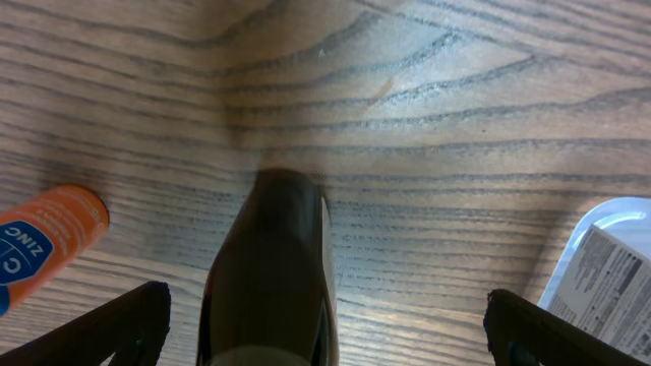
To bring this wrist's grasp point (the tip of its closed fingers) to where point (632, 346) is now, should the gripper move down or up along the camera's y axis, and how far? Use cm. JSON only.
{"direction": "down", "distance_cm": 1.9}

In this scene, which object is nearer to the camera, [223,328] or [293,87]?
[223,328]

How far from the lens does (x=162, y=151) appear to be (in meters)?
0.13

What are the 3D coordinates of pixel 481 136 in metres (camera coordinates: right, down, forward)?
(0.062, -0.019, 0.132)

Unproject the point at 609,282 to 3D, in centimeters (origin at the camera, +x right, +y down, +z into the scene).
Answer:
(10.4, 3.6, 12.0)

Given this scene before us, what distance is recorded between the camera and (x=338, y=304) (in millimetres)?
161

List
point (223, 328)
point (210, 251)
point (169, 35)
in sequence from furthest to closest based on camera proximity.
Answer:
point (210, 251)
point (169, 35)
point (223, 328)

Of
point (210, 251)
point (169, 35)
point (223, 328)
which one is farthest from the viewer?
point (210, 251)

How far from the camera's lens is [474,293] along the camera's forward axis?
0.16 meters

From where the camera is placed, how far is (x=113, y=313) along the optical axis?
7.2cm

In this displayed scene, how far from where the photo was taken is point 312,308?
7.7cm

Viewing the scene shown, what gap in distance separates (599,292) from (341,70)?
0.418 feet

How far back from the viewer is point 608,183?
0.14 meters

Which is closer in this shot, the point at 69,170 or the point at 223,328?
the point at 223,328

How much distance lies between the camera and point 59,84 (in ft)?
0.40

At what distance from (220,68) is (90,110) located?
54 millimetres

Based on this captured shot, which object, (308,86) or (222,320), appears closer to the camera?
(222,320)

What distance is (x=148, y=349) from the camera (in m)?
0.09

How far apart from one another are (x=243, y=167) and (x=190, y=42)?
0.05m

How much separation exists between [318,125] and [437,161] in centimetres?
5.1

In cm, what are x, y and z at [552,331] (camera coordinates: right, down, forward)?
(4.7, 3.1, 6.9)

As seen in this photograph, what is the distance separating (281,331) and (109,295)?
132mm

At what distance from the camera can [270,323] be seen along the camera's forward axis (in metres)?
0.07

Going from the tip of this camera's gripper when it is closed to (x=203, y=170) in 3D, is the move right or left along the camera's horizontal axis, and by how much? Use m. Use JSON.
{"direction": "left", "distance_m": 0.049}

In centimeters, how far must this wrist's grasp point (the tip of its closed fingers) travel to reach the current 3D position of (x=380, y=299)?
7.3

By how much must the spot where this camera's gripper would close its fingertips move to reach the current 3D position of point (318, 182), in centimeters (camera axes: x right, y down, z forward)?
(-0.2, -3.4, 4.3)

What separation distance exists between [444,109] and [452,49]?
0.071 ft
